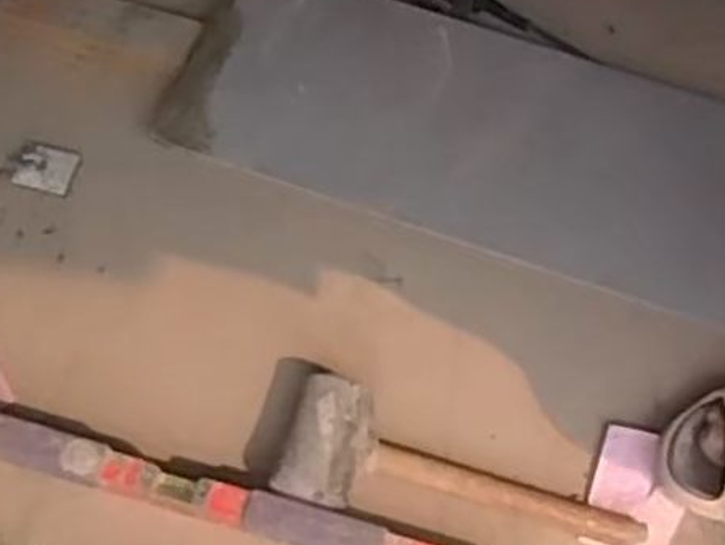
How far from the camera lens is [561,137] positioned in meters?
1.04

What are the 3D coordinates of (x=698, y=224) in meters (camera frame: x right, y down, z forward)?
(0.325, -0.047, 1.017)

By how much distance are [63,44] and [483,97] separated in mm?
420

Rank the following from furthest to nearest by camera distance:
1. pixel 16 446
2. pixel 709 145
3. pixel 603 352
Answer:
pixel 709 145
pixel 603 352
pixel 16 446

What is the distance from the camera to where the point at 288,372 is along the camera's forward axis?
967 mm

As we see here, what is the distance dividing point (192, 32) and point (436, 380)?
1.427ft

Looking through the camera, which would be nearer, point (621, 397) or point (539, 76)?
point (621, 397)

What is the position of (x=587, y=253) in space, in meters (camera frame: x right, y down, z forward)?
(0.211, -0.018, 0.992)

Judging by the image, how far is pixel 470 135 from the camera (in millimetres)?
1030

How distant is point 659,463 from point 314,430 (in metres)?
0.30

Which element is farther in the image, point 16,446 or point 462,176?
point 462,176

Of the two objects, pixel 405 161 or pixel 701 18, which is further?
pixel 701 18

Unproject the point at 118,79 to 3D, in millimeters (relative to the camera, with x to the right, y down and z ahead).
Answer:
(-244, -193, 1078)

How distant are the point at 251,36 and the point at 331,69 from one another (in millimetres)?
88

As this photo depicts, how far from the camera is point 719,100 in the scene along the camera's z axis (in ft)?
3.55

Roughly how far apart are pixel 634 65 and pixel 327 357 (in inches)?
17.60

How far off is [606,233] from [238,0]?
43.6 centimetres

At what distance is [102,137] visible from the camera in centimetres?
106.9

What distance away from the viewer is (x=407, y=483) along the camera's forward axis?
2.991 feet

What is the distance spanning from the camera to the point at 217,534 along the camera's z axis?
0.92 m

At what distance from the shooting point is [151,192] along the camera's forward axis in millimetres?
1010

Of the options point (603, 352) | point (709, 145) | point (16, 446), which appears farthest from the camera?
point (709, 145)

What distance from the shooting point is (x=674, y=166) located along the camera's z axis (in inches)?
41.07
